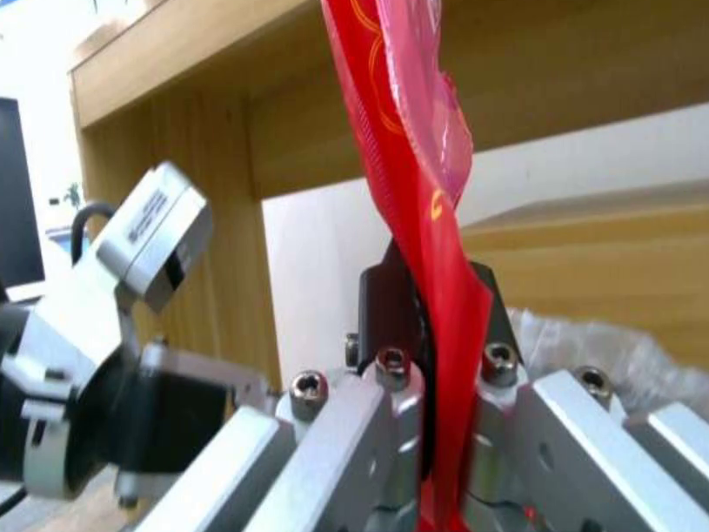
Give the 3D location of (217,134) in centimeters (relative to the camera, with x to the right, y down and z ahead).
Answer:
(-31.6, -23.0, 99.6)

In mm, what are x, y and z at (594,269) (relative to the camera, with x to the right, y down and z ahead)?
(185, 2, 313)

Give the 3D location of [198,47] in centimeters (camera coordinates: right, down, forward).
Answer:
(-20.0, -21.1, 54.9)

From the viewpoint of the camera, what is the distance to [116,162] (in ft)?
2.747

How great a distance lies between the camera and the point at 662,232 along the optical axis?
0.282 meters

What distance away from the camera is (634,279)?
29.9 cm

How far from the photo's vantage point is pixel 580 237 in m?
0.313

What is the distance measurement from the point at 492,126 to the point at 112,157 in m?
0.705

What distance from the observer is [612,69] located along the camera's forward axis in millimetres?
538

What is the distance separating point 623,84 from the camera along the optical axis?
533 millimetres

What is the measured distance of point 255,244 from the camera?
3.549ft

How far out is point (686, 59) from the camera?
48.8 centimetres

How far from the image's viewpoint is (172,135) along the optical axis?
91.6cm
